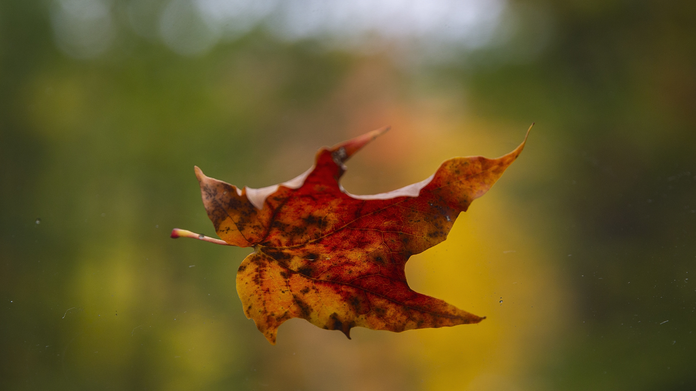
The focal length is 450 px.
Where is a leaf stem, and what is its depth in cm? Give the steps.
Position in the image: (195, 236)
Opposite edges: (172, 231), (231, 245)
Apparent size = sqrt((231 - 172)**2 + (245 - 231)**2) = 61 px
Actual size ~ 1.6 cm
Distance = focal length * actual size / apparent size = 450 * 1.6 / 61 = 11.8 cm
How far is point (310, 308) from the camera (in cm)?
14.1
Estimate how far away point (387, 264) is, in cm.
13.2
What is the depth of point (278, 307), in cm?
14.1
